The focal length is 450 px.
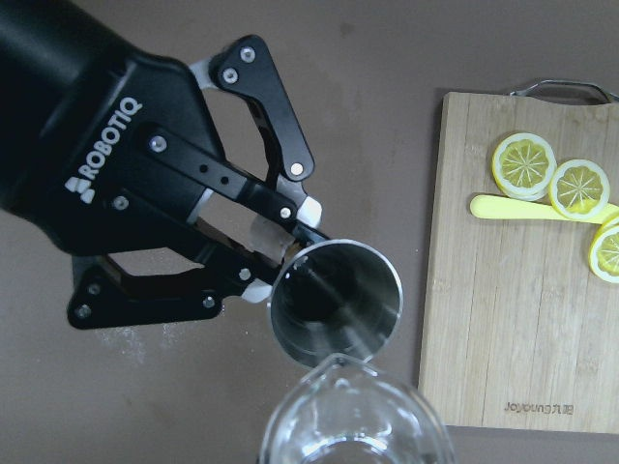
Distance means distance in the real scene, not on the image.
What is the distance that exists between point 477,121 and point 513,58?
7.6cm

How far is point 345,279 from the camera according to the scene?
187 mm

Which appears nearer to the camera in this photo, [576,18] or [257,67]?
[257,67]

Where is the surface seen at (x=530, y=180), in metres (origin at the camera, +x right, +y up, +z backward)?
(0.207, 0.047, -0.420)

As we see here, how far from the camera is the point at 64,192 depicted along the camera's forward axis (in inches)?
6.24

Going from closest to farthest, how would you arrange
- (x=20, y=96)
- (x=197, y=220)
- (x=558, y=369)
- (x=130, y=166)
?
(x=20, y=96), (x=130, y=166), (x=197, y=220), (x=558, y=369)

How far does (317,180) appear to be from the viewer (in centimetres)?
44.3

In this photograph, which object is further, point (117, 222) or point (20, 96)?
point (117, 222)

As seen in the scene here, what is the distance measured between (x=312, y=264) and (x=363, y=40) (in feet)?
1.02

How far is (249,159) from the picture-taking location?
44.0cm

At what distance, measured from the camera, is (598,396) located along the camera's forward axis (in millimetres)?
451

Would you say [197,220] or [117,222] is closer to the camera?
[117,222]

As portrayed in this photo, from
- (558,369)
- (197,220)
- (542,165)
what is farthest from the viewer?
(558,369)

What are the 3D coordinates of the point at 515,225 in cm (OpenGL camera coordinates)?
(19.8, 0.5, -43.2)

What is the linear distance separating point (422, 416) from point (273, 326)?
0.14 metres

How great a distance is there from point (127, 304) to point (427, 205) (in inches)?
13.13

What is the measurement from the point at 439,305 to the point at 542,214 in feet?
0.43

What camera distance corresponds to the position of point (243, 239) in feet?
1.47

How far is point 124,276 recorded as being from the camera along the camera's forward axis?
18.8 cm

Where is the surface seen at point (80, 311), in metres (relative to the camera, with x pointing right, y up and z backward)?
(-0.088, -0.031, -0.172)

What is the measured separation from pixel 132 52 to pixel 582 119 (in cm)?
42.0

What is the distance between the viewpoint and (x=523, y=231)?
0.43 m

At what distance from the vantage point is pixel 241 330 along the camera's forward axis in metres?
0.46
